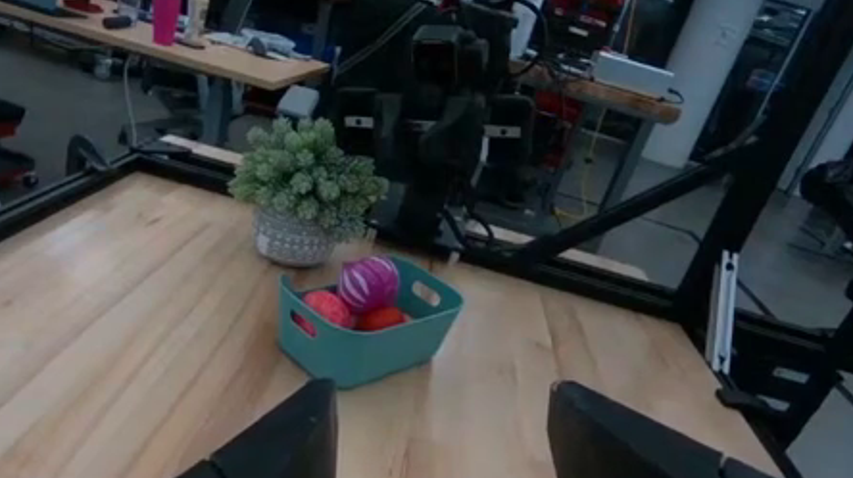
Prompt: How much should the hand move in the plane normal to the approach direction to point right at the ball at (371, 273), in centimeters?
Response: 2.4 left, then 9.8 down

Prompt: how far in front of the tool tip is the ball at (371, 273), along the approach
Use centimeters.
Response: 40.5

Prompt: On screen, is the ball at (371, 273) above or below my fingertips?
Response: above

